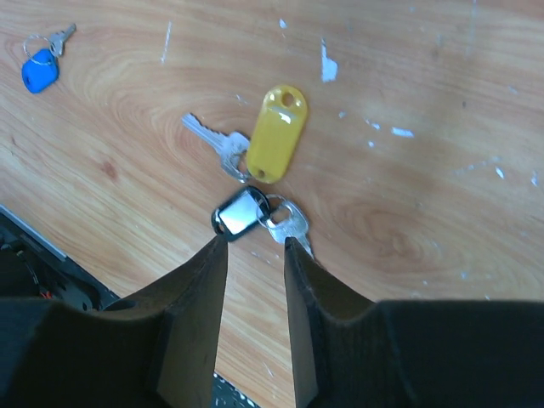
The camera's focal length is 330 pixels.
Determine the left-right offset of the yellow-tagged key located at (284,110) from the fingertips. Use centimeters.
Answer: 1.3 cm to the right.
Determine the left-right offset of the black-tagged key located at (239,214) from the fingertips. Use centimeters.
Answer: 1.0 cm to the left.
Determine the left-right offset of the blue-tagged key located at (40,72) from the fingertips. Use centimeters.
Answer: 16.0 cm to the left.
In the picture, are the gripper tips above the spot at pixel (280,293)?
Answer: Yes.
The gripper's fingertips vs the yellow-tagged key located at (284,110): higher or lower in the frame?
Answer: Lower.
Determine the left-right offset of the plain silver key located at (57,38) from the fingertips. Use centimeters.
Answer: 13.7 cm to the left.
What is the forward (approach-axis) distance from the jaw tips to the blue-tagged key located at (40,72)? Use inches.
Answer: 5.7 in.
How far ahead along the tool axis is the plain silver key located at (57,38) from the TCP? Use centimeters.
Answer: 14.5 cm.
